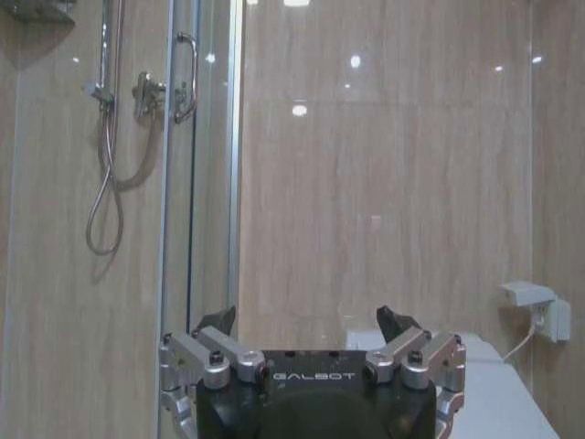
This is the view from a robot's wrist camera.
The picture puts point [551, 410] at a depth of 956 mm.
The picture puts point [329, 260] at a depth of 1028 mm.
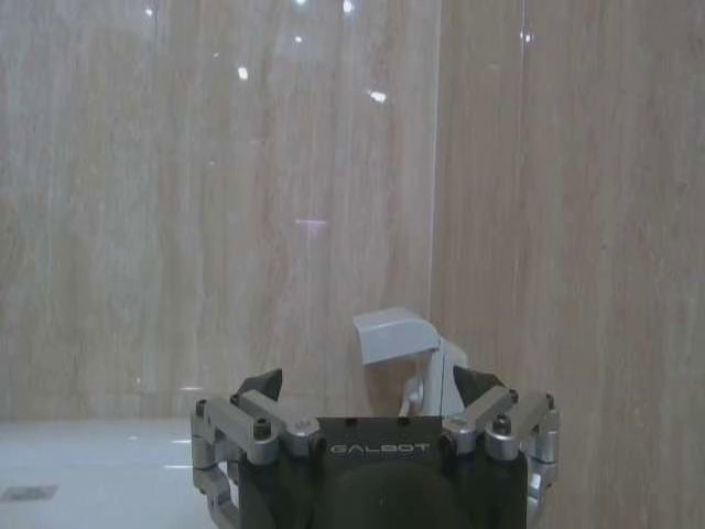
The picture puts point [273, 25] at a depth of 598 mm.
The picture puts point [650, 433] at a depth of 247 mm.
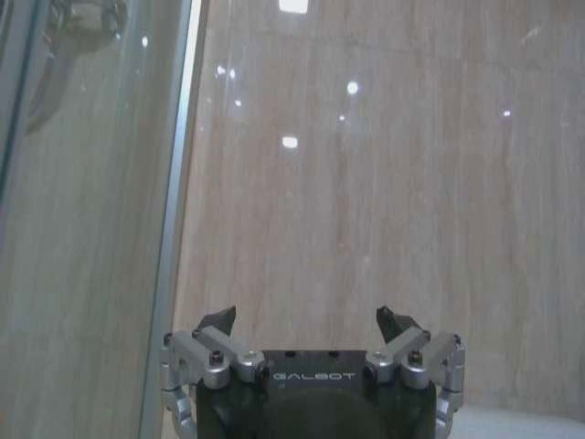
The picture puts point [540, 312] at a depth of 645 mm.
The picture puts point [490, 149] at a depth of 707 mm.
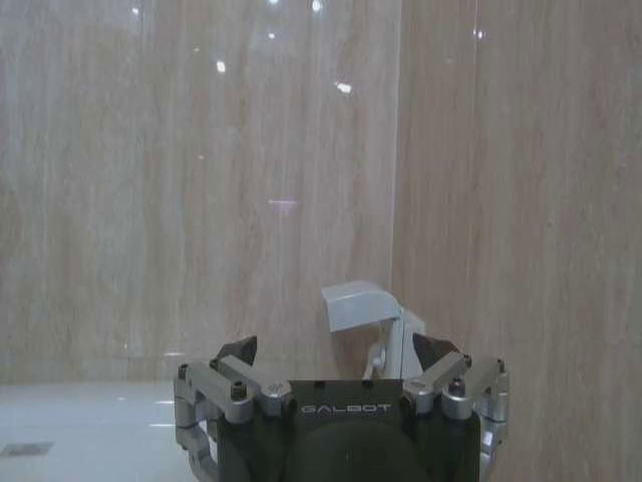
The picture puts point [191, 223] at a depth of 573 mm.
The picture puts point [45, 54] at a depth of 542 mm.
